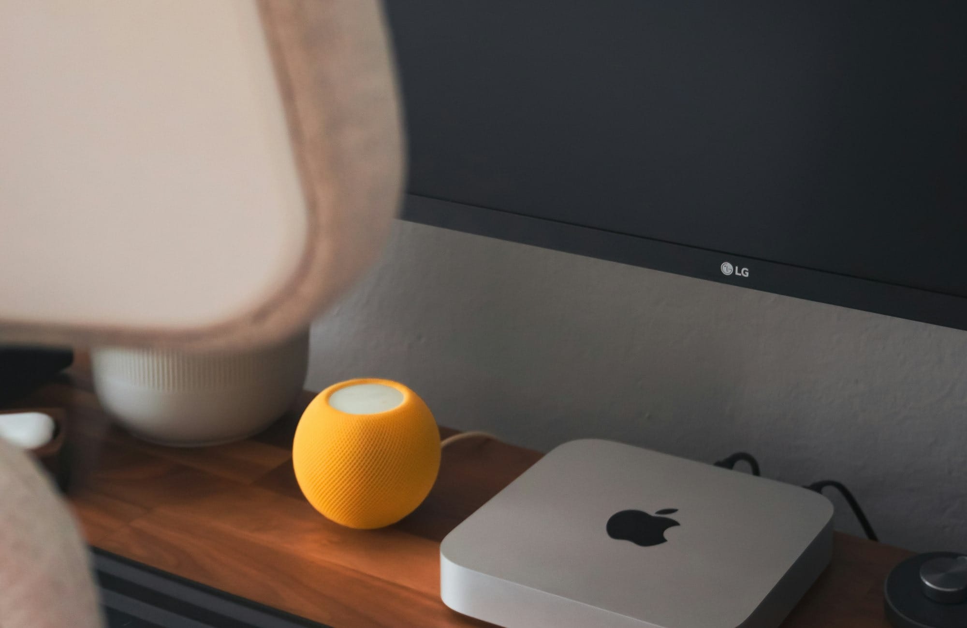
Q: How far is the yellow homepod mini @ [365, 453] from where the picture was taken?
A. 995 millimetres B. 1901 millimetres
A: A. 995 millimetres
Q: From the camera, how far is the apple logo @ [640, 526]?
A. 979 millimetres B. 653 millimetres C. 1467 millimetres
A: A. 979 millimetres
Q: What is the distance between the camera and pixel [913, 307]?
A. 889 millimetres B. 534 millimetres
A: A. 889 millimetres
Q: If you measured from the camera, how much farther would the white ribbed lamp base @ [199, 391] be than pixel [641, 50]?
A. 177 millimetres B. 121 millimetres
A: A. 177 millimetres
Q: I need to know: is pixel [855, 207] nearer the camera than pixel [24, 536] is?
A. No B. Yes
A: A. No
